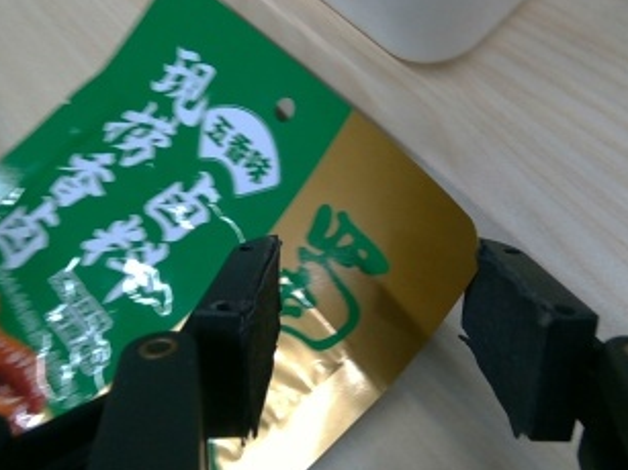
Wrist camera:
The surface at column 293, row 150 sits 15.5 centimeters from the camera.
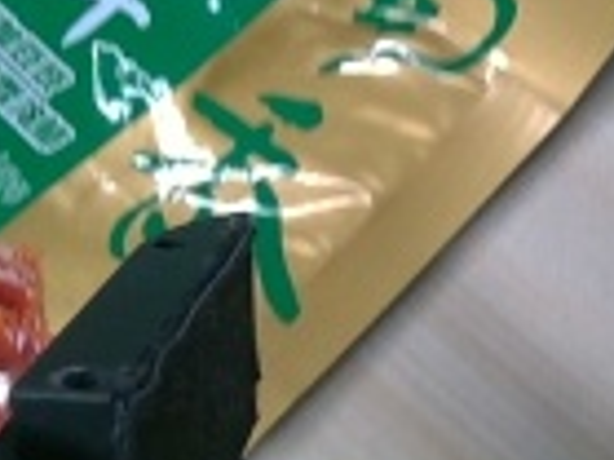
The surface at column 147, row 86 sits 17.8 centimeters from the camera.
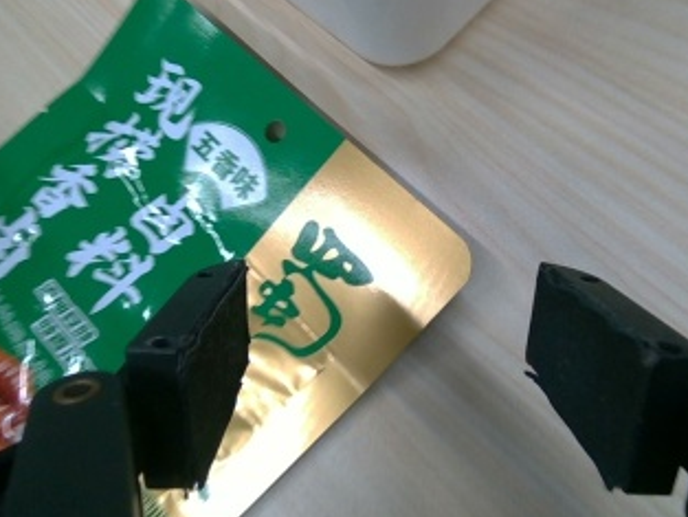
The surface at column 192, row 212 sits 16.7 centimeters from the camera.
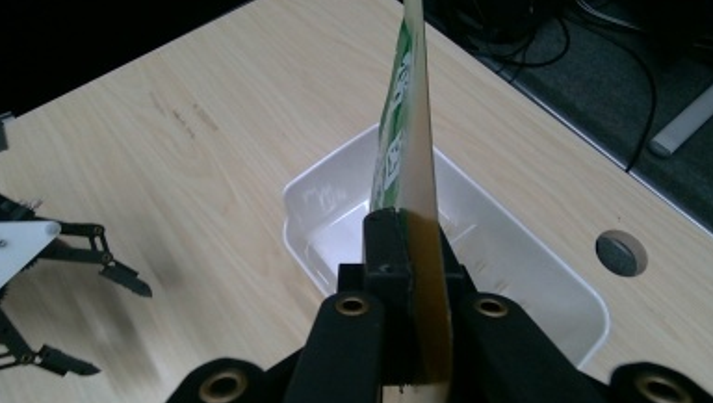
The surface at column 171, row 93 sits 49.1 centimeters from the camera.
